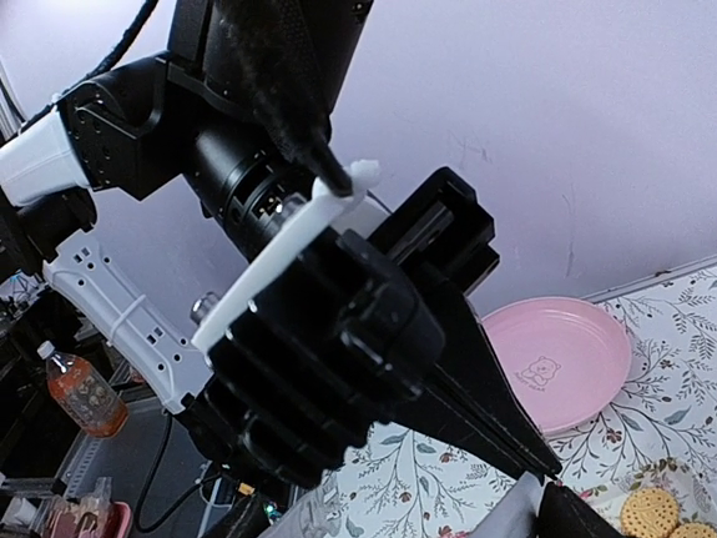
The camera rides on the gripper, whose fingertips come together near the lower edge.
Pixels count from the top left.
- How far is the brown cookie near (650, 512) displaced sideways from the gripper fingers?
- It's 19.5 cm to the right.
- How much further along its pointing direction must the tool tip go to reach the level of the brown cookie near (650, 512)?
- About 10.4 cm along the axis.
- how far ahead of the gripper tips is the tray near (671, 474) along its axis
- Roughly 13.3 cm ahead of the tips.
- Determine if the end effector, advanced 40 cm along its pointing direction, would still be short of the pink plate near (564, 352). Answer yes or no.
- No.
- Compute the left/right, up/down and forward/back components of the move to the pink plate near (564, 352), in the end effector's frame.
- Move 18.3 cm to the right, 16.0 cm down and 31.7 cm forward.
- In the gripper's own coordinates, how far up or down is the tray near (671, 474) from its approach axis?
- In the end effector's frame, the vertical correction needed to align with the tray near (671, 474) is 17.2 cm down.
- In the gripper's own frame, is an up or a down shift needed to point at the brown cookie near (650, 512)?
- Move down.
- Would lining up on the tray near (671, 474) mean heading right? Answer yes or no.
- Yes.
